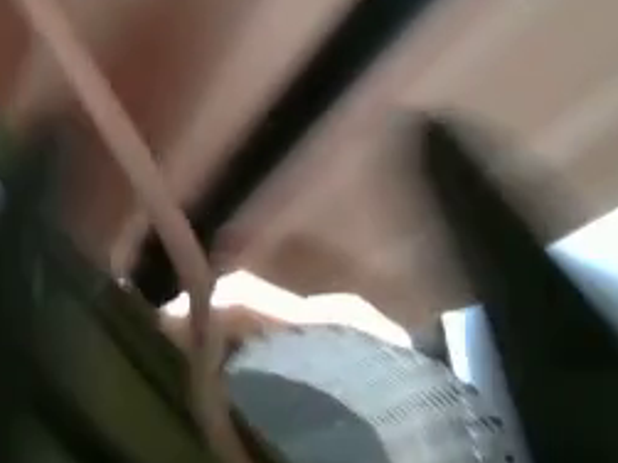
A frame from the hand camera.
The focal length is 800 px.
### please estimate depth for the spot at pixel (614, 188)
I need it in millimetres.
1087 millimetres

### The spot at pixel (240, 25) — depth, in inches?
25.2 inches

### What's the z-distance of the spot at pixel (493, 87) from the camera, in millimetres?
841 millimetres

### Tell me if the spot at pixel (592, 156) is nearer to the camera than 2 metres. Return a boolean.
True

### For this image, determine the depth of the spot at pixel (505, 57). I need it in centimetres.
79.5 centimetres

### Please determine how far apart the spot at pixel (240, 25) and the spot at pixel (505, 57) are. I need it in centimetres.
28.8 centimetres

